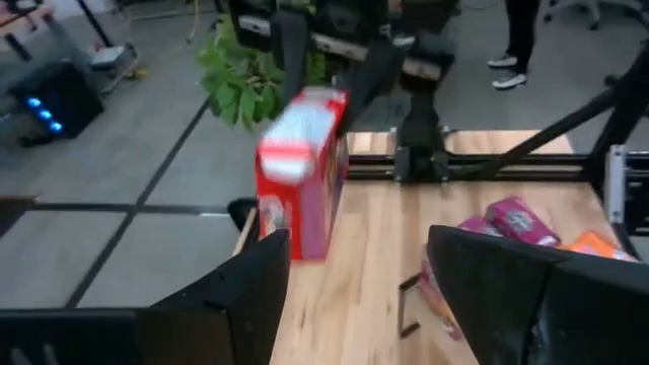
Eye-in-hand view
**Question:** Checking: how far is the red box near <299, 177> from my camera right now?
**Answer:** roughly 0.17 meters

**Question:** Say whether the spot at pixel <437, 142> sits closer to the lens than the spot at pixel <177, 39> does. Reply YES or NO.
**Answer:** YES

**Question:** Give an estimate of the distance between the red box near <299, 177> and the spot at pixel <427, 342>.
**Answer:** roughly 0.50 meters

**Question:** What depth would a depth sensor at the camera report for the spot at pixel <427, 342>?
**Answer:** roughly 0.55 meters

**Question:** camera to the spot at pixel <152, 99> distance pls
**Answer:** roughly 3.23 meters

